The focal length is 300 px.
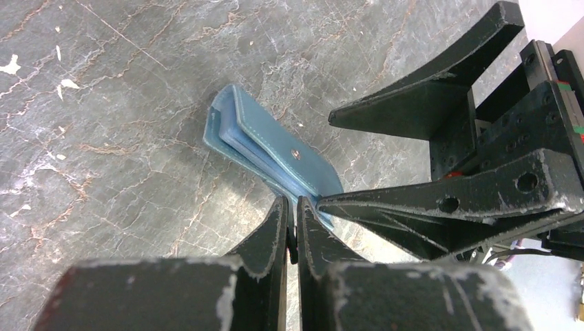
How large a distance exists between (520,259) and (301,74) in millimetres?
495

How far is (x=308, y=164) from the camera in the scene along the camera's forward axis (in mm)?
193

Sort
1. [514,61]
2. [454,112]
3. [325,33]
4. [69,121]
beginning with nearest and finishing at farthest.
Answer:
[69,121], [454,112], [325,33], [514,61]

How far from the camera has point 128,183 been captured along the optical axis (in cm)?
18.7

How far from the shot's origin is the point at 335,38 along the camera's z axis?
273 mm

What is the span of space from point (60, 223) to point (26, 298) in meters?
0.042

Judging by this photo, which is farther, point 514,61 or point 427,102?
point 514,61

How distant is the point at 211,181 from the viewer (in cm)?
21.6

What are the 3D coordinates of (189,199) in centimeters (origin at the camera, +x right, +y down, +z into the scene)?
(-7.5, 2.3, 20.8)

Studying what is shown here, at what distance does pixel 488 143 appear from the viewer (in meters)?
0.156

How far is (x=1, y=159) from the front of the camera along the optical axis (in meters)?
0.156

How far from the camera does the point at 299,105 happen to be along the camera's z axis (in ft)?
0.833

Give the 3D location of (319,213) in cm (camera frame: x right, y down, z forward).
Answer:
(1.5, 3.1, 19.9)

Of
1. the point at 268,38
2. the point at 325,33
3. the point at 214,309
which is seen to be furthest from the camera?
the point at 325,33

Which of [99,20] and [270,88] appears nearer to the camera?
[99,20]

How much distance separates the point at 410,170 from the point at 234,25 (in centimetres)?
23.6

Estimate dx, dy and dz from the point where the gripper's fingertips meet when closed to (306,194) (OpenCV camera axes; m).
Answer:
(0.008, -0.002, 0.030)

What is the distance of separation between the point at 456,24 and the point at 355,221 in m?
0.332

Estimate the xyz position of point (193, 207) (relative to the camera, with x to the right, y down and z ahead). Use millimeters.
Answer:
(-73, 29, 209)

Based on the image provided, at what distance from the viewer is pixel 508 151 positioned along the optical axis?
141 millimetres

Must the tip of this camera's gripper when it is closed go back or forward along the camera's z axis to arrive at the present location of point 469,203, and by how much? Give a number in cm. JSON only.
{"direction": "back", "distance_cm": 2.2}

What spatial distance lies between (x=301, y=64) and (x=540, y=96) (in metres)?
0.171

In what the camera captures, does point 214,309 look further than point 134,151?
No

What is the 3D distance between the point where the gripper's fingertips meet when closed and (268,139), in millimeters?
41

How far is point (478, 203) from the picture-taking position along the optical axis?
0.124m

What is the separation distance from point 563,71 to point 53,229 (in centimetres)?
27.4

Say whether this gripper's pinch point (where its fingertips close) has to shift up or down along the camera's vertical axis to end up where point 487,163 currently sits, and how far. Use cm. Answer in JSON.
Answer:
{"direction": "up", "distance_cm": 2.0}
